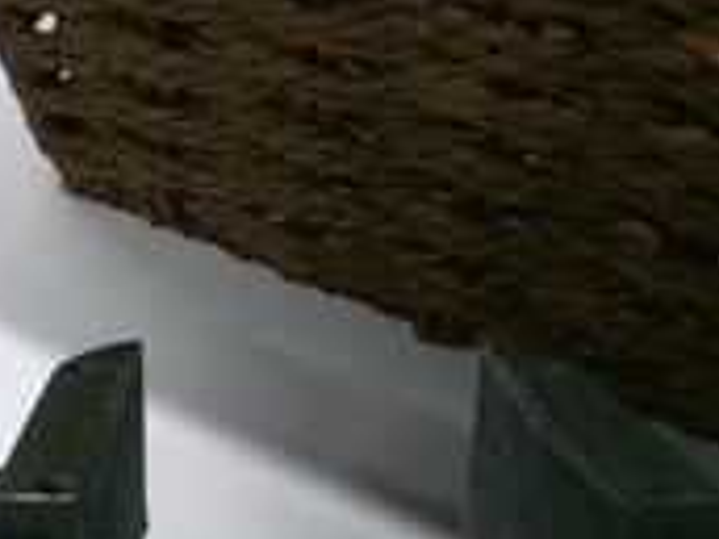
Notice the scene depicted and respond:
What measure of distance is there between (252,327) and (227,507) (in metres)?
0.034

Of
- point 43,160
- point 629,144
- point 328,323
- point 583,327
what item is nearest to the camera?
point 629,144

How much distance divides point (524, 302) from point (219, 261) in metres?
0.058

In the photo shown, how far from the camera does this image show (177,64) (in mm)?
137

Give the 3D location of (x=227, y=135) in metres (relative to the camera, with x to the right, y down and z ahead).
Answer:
(-0.021, -0.021, 0.146)

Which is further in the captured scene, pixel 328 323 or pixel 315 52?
pixel 328 323

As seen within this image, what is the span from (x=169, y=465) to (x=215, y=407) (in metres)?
0.013

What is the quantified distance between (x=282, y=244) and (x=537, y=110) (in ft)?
0.182

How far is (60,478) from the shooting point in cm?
7.1

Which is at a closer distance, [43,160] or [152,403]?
[152,403]

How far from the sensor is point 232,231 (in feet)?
0.530

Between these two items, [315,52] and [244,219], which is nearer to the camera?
[315,52]

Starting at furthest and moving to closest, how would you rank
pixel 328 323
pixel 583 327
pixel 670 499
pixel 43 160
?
pixel 43 160 > pixel 328 323 > pixel 583 327 > pixel 670 499

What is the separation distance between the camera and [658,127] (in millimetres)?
111

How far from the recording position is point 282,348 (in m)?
0.157

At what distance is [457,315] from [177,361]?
0.158 ft

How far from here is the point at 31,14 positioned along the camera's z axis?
0.148m

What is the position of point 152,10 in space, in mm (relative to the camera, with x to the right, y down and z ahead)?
(-30, -37, 131)

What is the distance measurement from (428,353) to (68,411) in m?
0.084

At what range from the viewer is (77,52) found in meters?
0.146

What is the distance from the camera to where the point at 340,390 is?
15.3cm

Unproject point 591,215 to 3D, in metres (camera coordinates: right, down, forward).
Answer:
(0.030, -0.007, 0.127)

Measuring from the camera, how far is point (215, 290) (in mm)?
165
